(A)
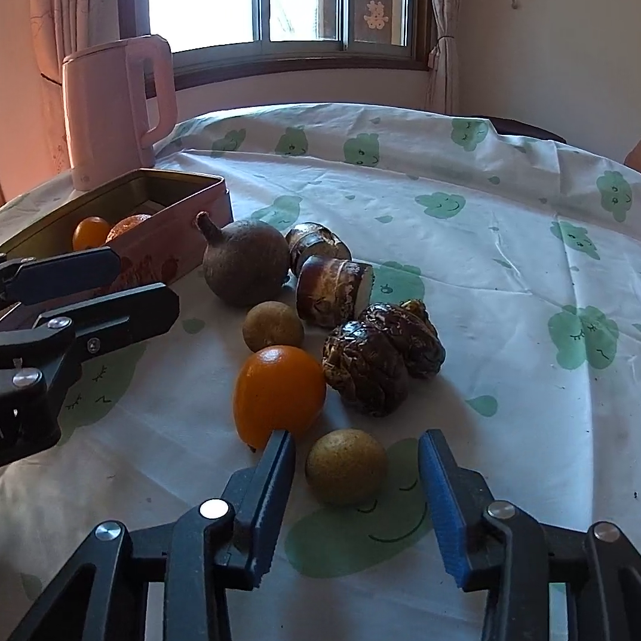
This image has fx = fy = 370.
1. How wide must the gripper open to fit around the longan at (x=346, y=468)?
2.6 centimetres
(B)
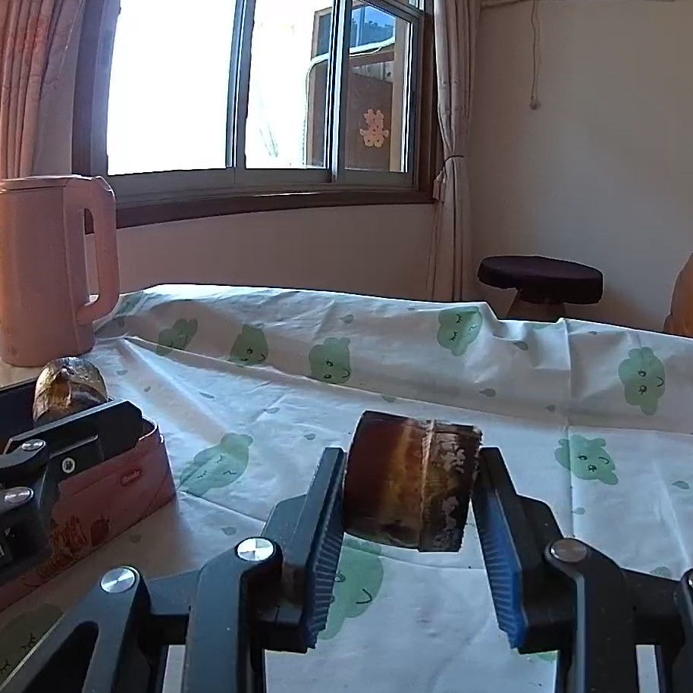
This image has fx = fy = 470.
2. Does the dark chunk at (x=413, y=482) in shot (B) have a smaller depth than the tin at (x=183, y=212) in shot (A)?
yep
